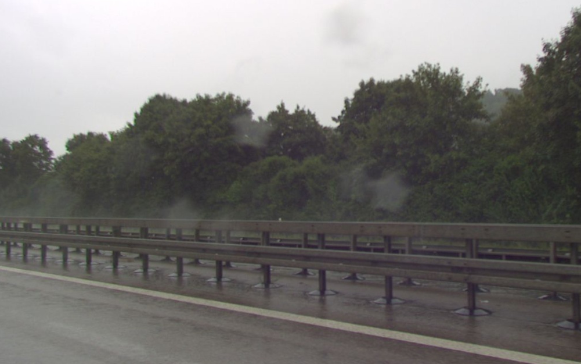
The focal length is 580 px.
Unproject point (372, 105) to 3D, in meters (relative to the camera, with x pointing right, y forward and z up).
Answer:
(6.33, 44.16, 5.67)

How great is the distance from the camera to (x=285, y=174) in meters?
43.5

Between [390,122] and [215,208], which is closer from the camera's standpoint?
[390,122]

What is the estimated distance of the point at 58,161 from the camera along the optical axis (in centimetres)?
7776

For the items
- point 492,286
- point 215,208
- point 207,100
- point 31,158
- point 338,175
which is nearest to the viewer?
point 492,286

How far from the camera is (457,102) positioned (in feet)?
115

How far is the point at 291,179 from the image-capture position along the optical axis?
137 feet

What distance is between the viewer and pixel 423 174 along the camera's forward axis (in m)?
33.9

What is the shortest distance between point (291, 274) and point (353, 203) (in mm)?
28775

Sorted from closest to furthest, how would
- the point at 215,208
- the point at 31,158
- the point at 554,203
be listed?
the point at 554,203
the point at 215,208
the point at 31,158

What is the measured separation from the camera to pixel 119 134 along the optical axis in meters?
68.7

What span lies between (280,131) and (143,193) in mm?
15678

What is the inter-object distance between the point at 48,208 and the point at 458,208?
177 feet

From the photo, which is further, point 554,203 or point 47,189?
point 47,189

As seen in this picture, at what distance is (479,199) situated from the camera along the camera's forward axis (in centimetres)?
3148

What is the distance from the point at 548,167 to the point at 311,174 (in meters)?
16.6

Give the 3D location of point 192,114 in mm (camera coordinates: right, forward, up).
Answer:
(-8424, 50892, 5663)

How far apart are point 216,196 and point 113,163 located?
16.1 meters

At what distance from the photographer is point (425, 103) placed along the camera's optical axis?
35.7m

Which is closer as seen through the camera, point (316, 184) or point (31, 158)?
point (316, 184)

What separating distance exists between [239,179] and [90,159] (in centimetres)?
2447

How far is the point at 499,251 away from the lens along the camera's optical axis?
9642 millimetres

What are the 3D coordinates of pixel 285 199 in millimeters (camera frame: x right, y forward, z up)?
(-313, 42622, -1217)
